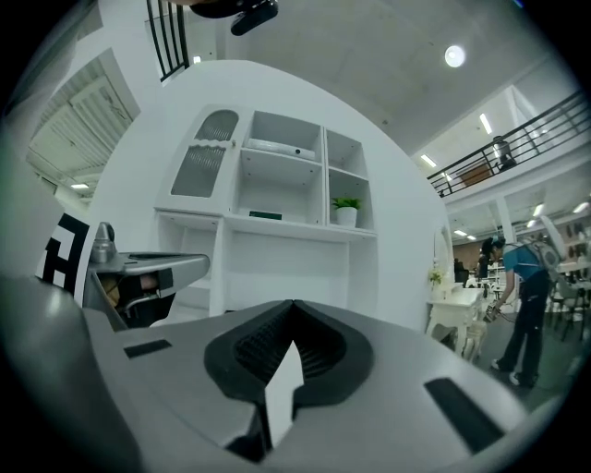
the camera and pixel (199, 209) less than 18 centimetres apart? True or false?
False
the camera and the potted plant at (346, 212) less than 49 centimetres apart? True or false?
False
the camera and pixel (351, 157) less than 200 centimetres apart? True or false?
True
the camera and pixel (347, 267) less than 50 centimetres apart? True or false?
False
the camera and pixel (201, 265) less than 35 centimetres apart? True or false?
True
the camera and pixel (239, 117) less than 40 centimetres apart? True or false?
False
